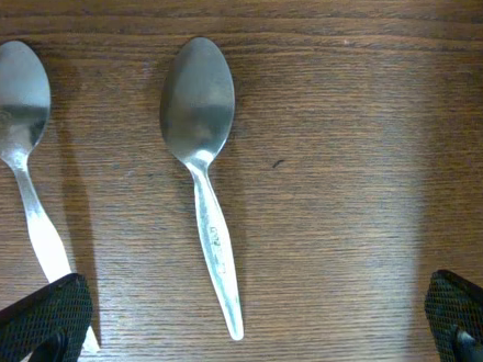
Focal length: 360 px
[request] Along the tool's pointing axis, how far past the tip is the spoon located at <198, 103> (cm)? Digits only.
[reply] 4.9
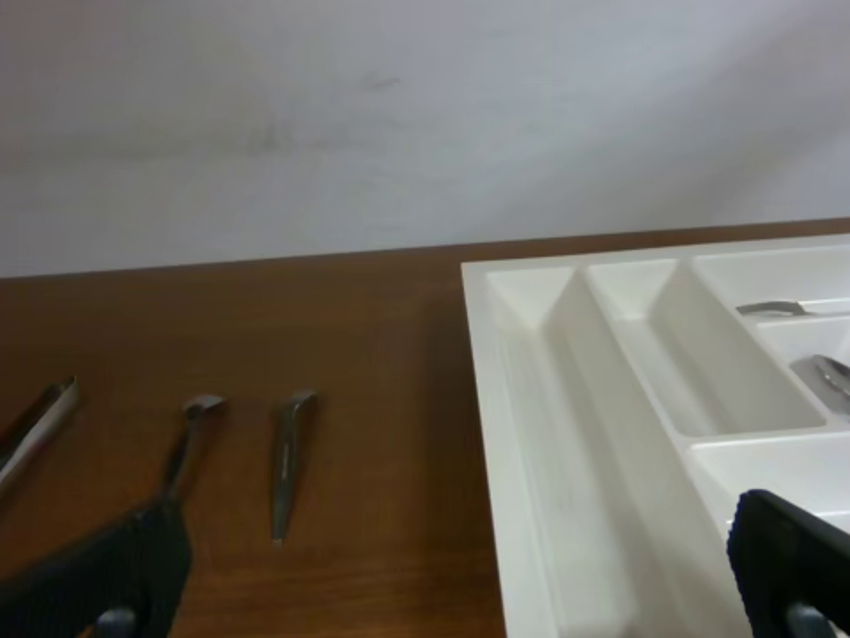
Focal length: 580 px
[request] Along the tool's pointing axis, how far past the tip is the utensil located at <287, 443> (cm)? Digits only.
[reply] 21.9
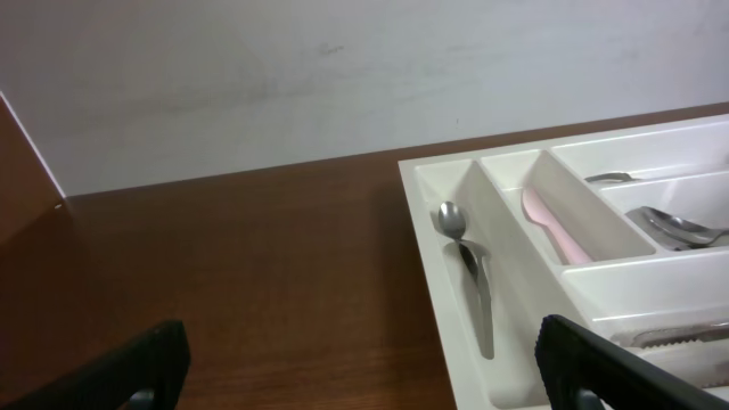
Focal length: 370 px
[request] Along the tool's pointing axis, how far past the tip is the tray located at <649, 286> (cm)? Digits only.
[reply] 14.7
